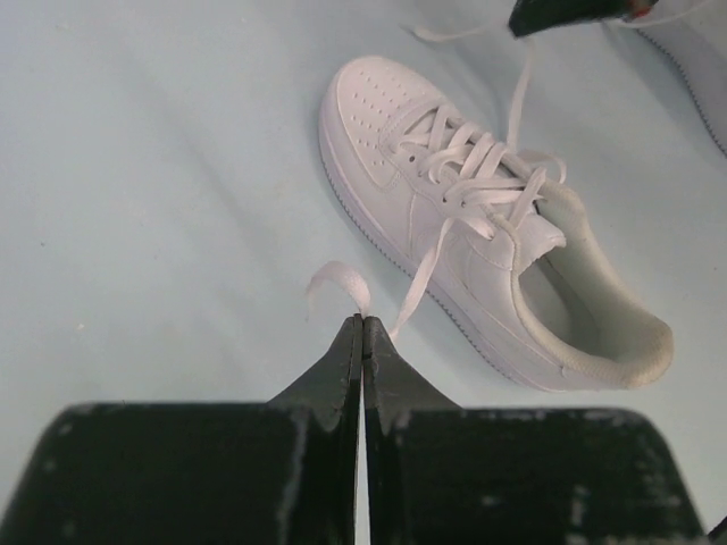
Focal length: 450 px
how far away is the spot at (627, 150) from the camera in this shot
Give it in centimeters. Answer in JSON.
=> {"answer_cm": 36.5}
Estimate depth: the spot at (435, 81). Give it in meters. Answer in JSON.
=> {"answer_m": 0.368}
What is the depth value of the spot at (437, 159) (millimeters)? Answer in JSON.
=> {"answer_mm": 266}
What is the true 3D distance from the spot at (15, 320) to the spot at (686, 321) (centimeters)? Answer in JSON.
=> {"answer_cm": 50.6}
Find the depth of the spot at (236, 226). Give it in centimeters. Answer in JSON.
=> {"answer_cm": 33.9}
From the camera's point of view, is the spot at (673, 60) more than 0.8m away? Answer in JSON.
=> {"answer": false}
